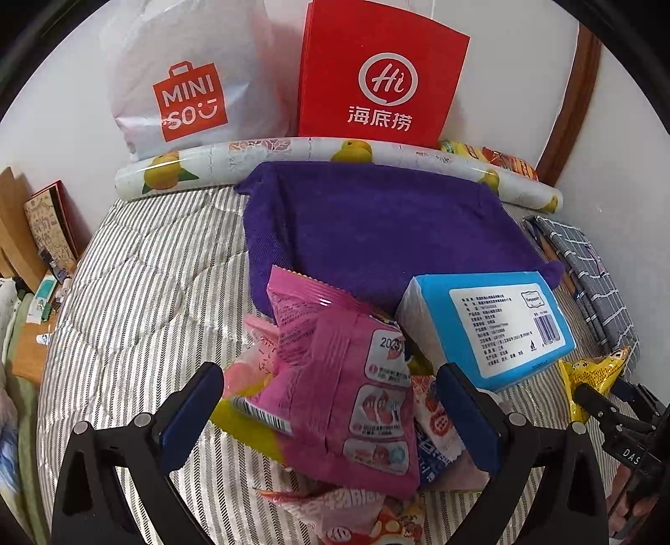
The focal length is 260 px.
How far off is the spot at (253, 271) from whoever took this picture? No need to be exact.
Answer: 17 cm
Are the camera and the spot at (160, 365) separated by more than 7 cm?
Answer: yes
Depth of the spot at (283, 212) from the viewer? No need to be exact.
Answer: 23 cm
What's the depth of the spot at (391, 163) in this frame? No need to be exact.
Answer: 31 cm
So how far away from us is the spot at (263, 324) in this picture? No need to be exact.
Answer: 16 cm
Do you think the spot at (279, 177) or the spot at (307, 417) is closer to the camera?
Answer: the spot at (307, 417)
